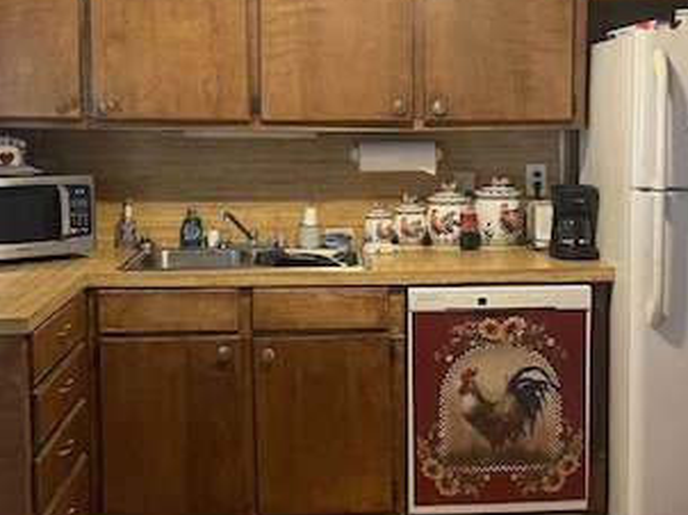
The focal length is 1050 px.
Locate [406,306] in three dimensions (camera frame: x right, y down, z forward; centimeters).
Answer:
(20, 15, 324)

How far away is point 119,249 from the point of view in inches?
147

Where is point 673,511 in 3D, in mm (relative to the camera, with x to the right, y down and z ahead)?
(995, 767, 3143)

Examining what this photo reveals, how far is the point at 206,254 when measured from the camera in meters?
3.70

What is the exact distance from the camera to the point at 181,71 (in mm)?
3378

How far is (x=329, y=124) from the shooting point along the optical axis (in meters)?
3.44

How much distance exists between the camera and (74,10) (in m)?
3.34

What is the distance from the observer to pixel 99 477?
328cm

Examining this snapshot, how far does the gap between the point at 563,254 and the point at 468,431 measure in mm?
655

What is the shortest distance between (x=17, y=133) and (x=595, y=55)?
202 centimetres

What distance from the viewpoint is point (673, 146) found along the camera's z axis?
297 cm

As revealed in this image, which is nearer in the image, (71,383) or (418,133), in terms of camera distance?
(71,383)

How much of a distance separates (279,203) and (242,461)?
978 mm

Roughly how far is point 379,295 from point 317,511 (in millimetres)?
712

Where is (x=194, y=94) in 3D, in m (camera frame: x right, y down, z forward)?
(-0.48, -0.53, 3.39)

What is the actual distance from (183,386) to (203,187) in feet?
2.76

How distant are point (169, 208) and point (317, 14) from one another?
36.1 inches

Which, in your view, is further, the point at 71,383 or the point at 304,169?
the point at 304,169

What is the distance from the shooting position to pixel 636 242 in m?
3.05

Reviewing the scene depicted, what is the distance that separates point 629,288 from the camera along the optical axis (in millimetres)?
3107
